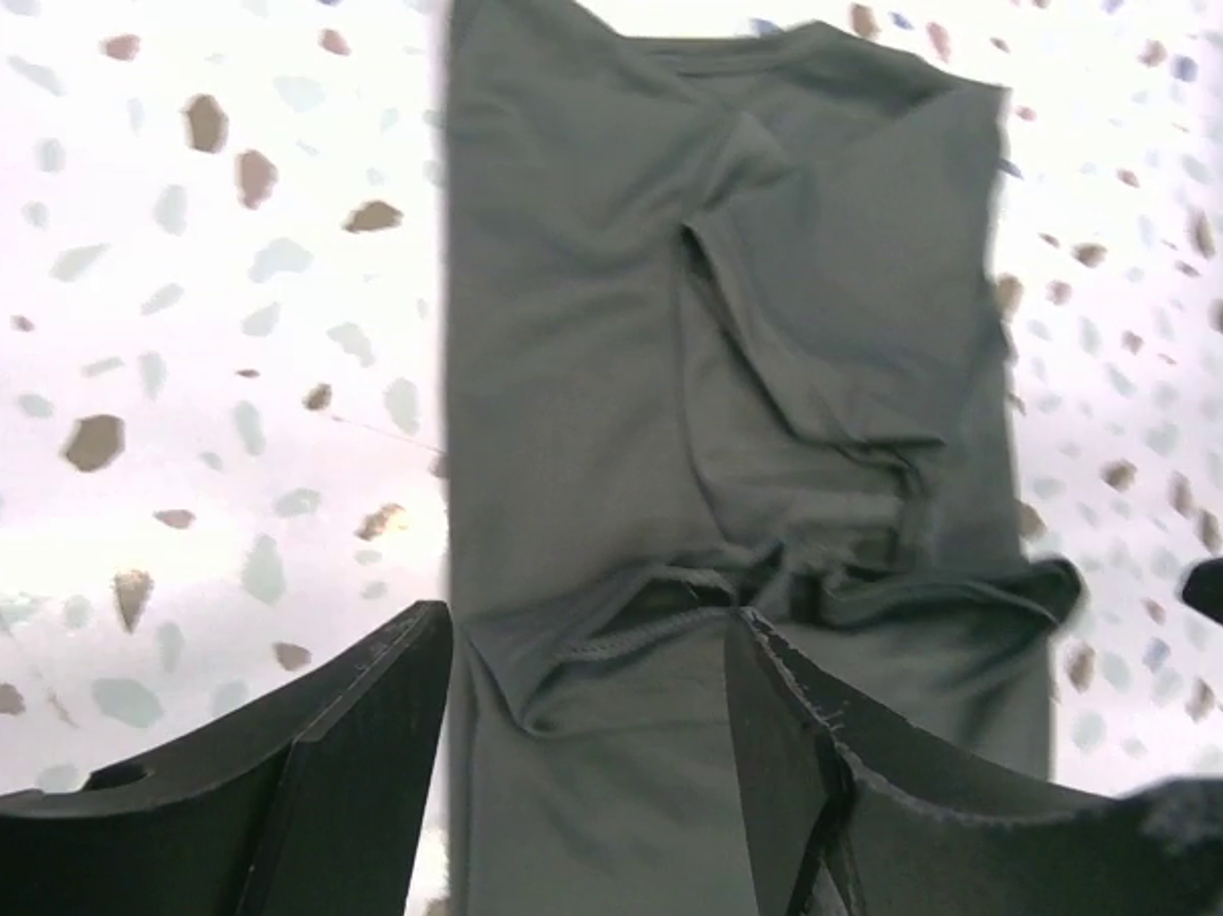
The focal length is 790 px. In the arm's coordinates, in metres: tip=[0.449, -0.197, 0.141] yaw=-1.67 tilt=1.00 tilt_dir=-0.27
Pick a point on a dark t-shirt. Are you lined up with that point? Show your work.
Dark t-shirt: at (726, 348)
Spot straight below the gripper: (503, 612)
Offset right in the image: about 0.086 m
Offset up in the image: about 0.102 m
Image right, in the arm's axes = (cos(yaw), sin(yaw)) = (cos(-1.67), sin(-1.67)) = (-0.099, -0.995)
Image up, in the arm's axes = (-sin(yaw), cos(yaw)) = (0.995, -0.099)
Move = offset right * image right + offset up * image up = 0.086 * (-0.099, -0.995) + 0.102 * (0.995, -0.099) = (0.093, -0.096) m
New position = tip + move = (0.449, -0.197) + (0.093, -0.096) = (0.542, -0.293) m
Length of the move = sqrt(0.093^2 + (-0.096)^2) = 0.134 m
Lined up (within 0.02 m)? 0.134 >= 0.02, so no
